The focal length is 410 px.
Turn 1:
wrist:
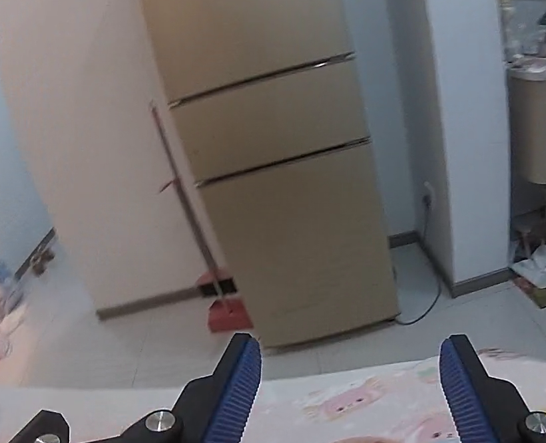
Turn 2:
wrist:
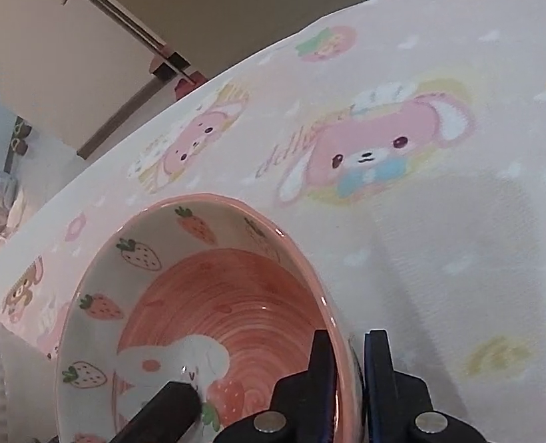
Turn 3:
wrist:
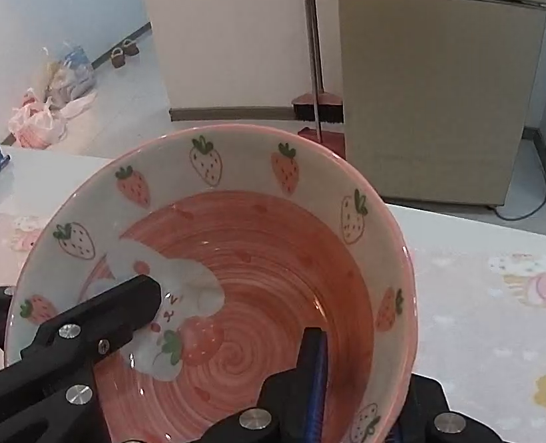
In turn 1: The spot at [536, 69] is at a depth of 1.06 m.
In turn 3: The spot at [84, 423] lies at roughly 0.08 m from the camera.
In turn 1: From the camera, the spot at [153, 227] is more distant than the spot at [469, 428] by 1.69 m.
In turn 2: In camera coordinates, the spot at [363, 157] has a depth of 0.16 m.
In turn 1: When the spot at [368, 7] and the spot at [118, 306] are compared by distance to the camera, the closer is the spot at [368, 7].
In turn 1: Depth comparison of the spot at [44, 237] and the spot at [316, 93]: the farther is the spot at [44, 237].
